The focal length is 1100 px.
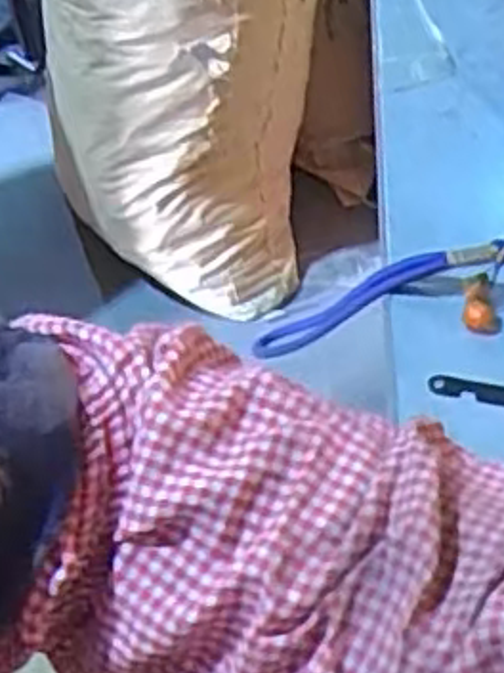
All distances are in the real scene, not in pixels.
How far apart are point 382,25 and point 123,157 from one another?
2.624 ft

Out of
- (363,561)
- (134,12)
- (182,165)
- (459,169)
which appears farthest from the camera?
(182,165)

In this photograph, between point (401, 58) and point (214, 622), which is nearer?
point (214, 622)

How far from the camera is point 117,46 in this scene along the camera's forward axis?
122.6 cm

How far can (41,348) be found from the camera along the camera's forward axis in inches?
12.94

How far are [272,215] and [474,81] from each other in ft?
2.98

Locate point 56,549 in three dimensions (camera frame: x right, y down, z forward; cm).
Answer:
(-5.4, 5.9, 30.9)

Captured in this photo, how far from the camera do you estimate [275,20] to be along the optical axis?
4.133 ft

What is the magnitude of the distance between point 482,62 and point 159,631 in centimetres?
35.2

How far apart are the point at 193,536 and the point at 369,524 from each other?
50 millimetres

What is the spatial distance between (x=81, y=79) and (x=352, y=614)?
1.05m

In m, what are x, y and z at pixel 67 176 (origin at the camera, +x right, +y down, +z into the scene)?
(-0.231, -0.201, 1.400)

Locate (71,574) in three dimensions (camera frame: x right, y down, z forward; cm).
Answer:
(-5.0, 6.7, 31.3)

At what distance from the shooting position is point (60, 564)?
12.22 inches

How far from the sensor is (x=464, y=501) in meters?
0.32

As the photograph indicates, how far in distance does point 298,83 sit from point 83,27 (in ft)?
0.90

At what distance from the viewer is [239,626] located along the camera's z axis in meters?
0.31

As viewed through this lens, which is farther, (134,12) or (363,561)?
(134,12)

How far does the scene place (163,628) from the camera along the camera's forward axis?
0.31 m

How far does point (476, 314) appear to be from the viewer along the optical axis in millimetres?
441

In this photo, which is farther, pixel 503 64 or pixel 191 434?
pixel 503 64

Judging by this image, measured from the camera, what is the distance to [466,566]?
29.7 cm

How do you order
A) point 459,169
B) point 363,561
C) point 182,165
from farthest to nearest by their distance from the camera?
point 182,165 > point 459,169 > point 363,561
